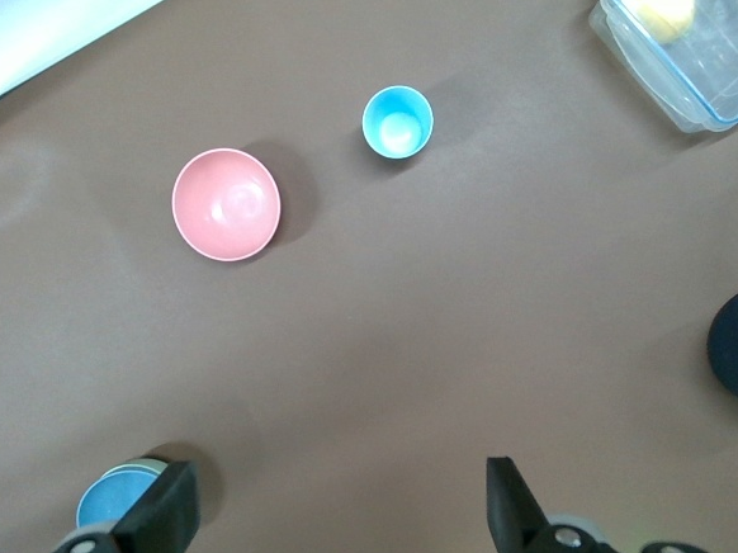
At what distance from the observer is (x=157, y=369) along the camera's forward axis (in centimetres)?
69.4

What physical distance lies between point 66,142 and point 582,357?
2.435ft

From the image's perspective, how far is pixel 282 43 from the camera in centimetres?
61.9

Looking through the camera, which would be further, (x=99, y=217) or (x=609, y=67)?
(x=99, y=217)

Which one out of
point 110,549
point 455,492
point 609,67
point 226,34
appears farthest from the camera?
point 455,492

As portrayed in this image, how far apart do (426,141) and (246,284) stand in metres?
0.301

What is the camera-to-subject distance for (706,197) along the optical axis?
0.586 metres

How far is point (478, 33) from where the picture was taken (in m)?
0.592

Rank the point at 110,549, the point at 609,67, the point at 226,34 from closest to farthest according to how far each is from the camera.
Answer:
the point at 110,549 → the point at 609,67 → the point at 226,34

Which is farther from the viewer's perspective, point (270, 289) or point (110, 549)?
point (270, 289)

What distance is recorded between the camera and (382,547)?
2.266ft

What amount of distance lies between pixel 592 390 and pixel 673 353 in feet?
0.363

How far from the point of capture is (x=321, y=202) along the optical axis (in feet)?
2.097

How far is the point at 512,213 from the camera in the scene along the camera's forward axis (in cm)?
61.4

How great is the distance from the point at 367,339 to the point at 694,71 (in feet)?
1.617

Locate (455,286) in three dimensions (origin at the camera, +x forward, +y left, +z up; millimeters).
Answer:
(632, -112, -12)

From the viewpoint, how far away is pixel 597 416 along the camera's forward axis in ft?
2.078

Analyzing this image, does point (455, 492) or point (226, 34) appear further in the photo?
point (455, 492)

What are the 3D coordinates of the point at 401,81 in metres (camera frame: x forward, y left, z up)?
(0.609, -0.040, 0.240)

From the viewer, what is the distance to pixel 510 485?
0.127m

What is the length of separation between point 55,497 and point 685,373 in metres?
0.915

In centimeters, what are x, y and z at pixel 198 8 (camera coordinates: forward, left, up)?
(62.5, 21.5, 33.9)

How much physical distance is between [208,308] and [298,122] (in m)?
0.277
